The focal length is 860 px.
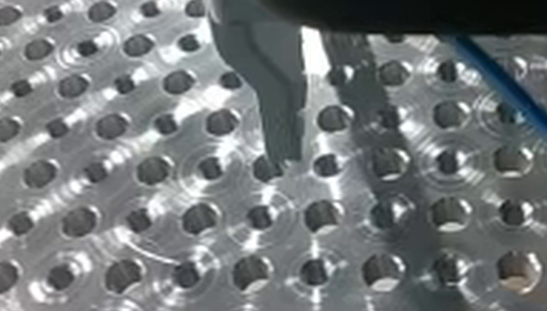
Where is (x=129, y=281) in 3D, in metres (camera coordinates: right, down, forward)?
(-0.031, 0.027, 0.198)

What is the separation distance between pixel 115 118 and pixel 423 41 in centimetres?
8.1

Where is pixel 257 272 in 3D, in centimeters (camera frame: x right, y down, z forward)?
(-0.3, 2.5, 19.0)

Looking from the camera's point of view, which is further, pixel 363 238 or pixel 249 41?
pixel 363 238

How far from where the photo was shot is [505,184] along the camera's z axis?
189 millimetres

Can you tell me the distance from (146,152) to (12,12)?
7.5 cm

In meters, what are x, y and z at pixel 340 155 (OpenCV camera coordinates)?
(0.016, 0.000, 0.204)

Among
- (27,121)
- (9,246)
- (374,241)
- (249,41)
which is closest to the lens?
(249,41)

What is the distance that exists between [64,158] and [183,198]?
0.04 metres

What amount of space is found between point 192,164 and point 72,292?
3.9cm

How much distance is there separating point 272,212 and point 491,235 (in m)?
0.05

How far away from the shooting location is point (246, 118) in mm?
218

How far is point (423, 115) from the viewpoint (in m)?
0.21

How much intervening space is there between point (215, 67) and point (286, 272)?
0.219 feet

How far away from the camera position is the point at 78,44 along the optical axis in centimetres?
24.8

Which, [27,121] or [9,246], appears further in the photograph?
[27,121]

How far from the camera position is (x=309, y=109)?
0.704ft

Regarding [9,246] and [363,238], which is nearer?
[363,238]

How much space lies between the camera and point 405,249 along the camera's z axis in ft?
0.61

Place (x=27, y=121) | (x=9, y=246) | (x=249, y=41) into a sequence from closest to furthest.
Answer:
(x=249, y=41) < (x=9, y=246) < (x=27, y=121)

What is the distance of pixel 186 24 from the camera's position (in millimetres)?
244

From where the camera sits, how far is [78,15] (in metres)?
0.26

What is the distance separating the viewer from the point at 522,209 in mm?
185
